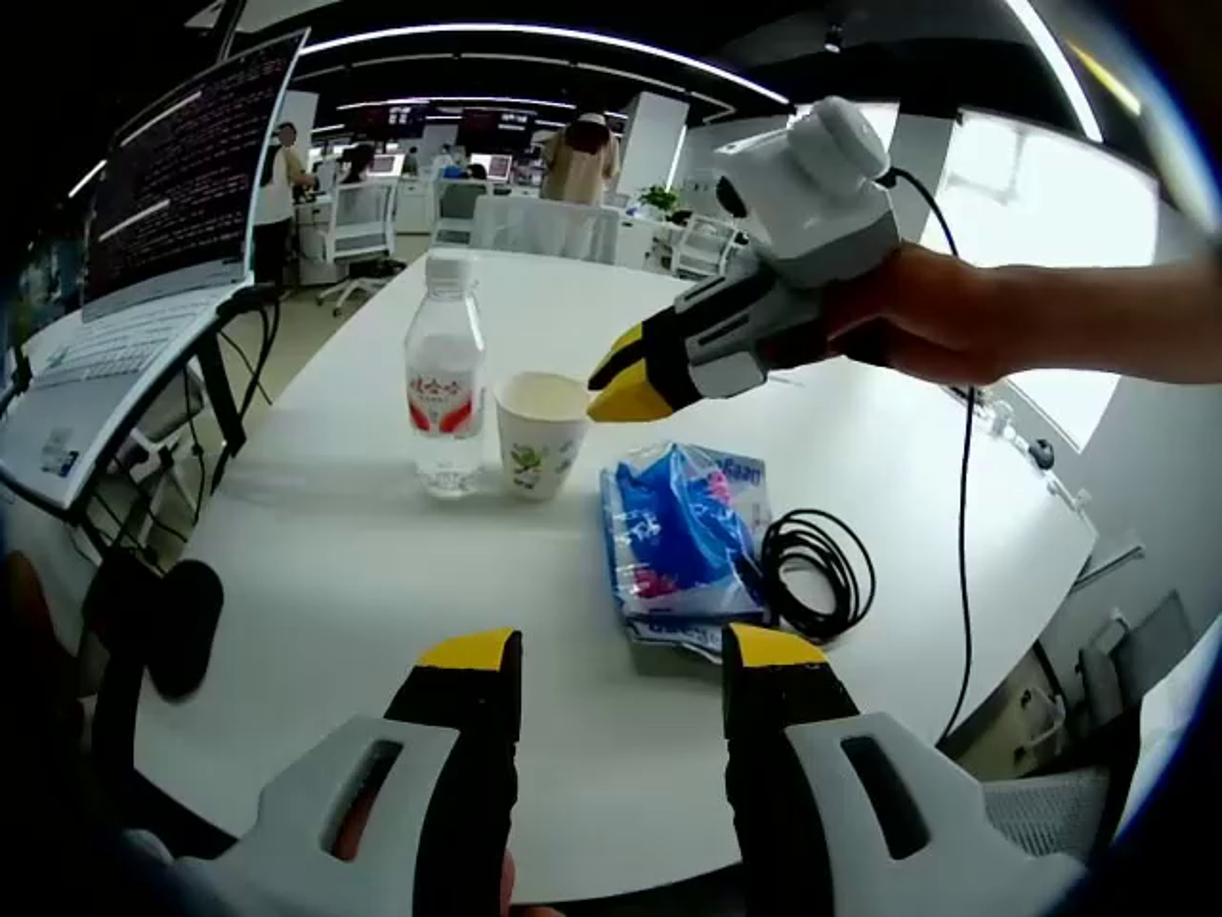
the paper cup estimated length ... 3.8 inches
the paper cup width, estimated ... 2.3 inches
camera depth of the paper cup ... 10.2 inches
